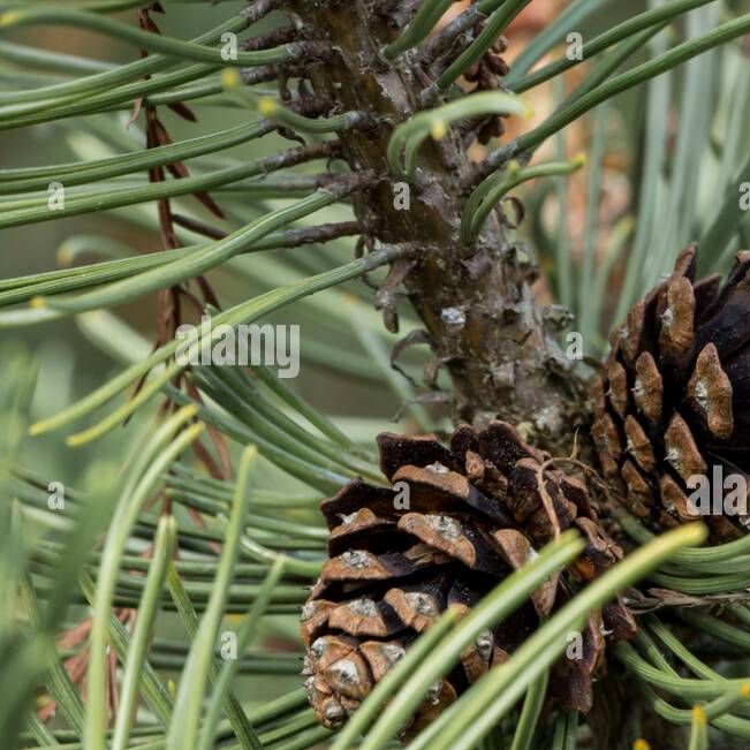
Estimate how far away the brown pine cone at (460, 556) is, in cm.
38.2
